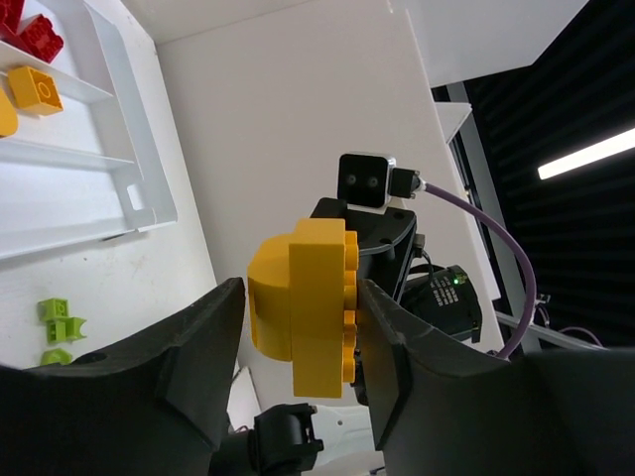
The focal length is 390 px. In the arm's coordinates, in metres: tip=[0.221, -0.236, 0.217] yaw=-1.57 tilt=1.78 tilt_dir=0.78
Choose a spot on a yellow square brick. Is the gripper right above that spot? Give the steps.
Yellow square brick: pixel (34, 88)
Spot straight below the gripper: (304, 285)
Error right in the picture ≈ -0.193 m
Error up in the picture ≈ 0.186 m
Picture right, in the arm's axes = (cos(yaw), sin(yaw)) = (cos(-1.57), sin(-1.57)) = (0.001, -1.000)
Picture up, in the arm's axes = (-sin(yaw), cos(yaw)) = (1.000, 0.001)
Move = error right · picture right + error up · picture up = -0.193 · (0.001, -1.000) + 0.186 · (1.000, 0.001) = (0.186, 0.193) m
Goal = tip + move = (0.221, -0.236) + (0.186, 0.193) = (0.407, -0.043) m
Length of the move = √(0.186² + 0.193²) = 0.268 m
Lined up (within 0.02 m)? 0.268 ≥ 0.02, so no
